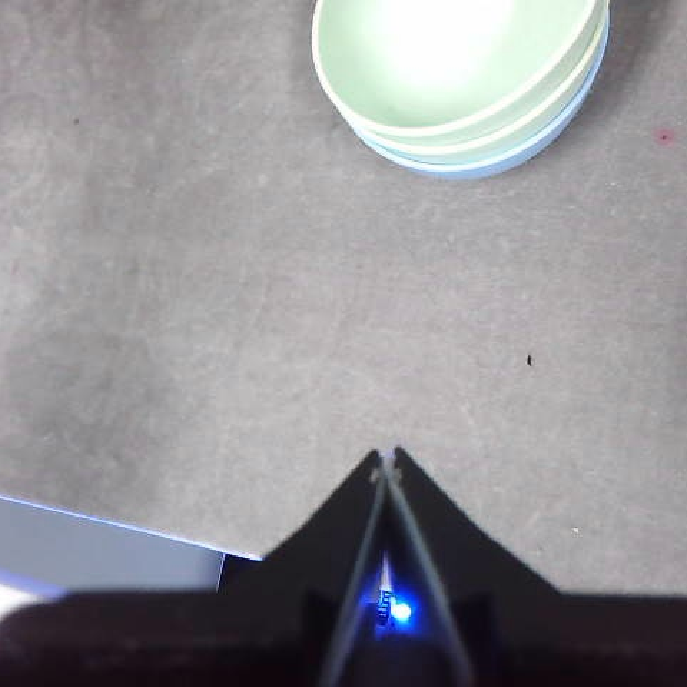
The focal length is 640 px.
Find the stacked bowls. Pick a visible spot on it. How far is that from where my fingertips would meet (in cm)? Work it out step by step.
Where the fingertips would meet: pixel (387, 465), depth ≈ 13.4 cm
Stacked bowls: pixel (463, 73), depth ≈ 36.7 cm
Ahead = object depth − fingertip depth = 36.7 − 13.4 = 23.3 cm
Right of the fingertips ≈ 4.3 cm
Down from the fingertips ≈ -17.8 cm
Total distance = √(ahead² + right² + down²) = √(23.3² + 4.3² + (-17.8)²) = 29.6 cm
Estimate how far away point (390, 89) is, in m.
0.357
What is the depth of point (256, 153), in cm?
40.3
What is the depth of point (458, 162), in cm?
30.4
